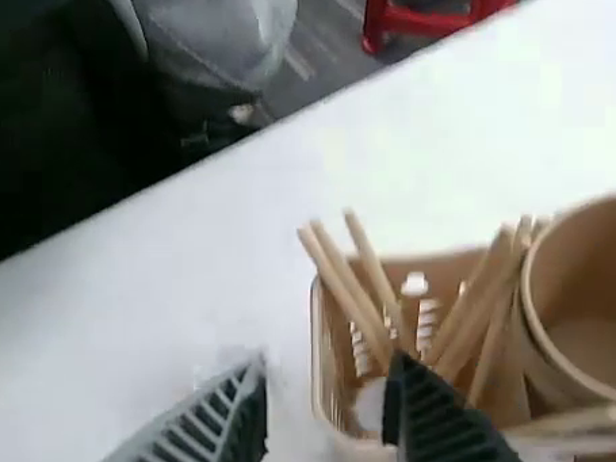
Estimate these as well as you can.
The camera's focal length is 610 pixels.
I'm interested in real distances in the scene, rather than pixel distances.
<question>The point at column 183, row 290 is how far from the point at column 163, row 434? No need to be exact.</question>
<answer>Approx. 32 cm</answer>
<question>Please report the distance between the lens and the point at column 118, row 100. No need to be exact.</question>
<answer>Approx. 52 cm</answer>
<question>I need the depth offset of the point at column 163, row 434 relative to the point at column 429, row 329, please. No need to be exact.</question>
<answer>Approx. -17 cm</answer>
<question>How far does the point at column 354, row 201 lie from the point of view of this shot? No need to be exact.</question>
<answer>Approx. 43 cm</answer>
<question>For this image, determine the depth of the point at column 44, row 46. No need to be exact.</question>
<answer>Approx. 41 cm</answer>
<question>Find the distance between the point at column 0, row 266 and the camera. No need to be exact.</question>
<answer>Approx. 46 cm</answer>
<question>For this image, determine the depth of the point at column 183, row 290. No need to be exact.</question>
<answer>Approx. 42 cm</answer>
